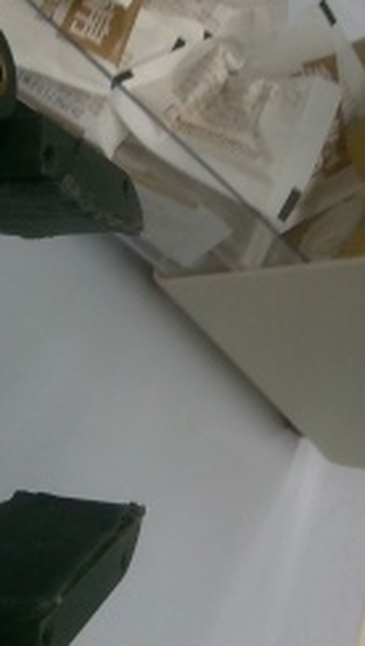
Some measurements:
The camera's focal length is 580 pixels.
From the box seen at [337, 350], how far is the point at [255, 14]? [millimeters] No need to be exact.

approx 123 mm

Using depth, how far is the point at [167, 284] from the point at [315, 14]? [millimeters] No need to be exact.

About 117 mm.

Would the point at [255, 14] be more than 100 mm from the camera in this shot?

Yes

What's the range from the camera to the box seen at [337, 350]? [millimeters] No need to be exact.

I'd say 208 mm.

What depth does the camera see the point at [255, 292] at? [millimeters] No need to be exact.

Around 196 mm.

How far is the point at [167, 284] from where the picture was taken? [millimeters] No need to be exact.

Close to 216 mm.

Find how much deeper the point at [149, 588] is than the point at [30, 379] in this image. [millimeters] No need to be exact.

My estimate is 40 mm.

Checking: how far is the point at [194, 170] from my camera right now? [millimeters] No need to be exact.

Looks like 171 mm.

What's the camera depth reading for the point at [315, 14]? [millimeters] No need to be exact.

It's about 220 mm away.

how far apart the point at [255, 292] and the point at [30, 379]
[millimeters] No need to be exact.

Just about 83 mm.

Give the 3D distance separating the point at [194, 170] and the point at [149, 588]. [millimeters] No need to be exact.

Just about 170 mm.

